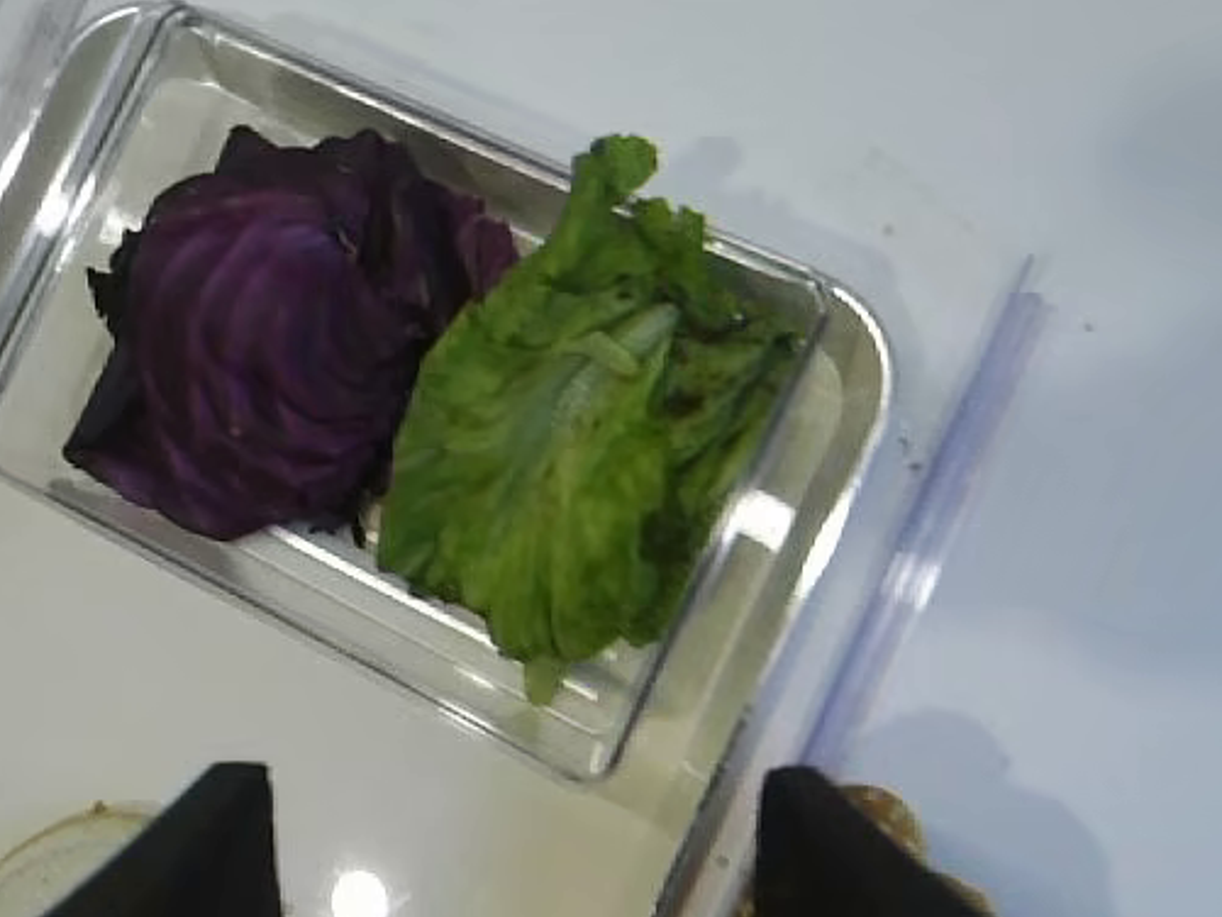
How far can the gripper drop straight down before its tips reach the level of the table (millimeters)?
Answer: Around 210 millimetres.
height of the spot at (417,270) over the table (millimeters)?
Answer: Around 33 millimetres.
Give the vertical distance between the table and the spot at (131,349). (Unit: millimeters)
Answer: Around 27 millimetres.
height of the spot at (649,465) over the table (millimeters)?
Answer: Around 41 millimetres.
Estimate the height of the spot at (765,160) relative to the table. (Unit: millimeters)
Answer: Around 0 millimetres.
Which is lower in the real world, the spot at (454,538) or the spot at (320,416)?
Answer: The spot at (454,538).
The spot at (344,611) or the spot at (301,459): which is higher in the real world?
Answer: The spot at (301,459).
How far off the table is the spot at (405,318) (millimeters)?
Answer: Around 35 millimetres.
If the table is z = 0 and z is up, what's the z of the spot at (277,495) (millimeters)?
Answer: Around 25 millimetres.
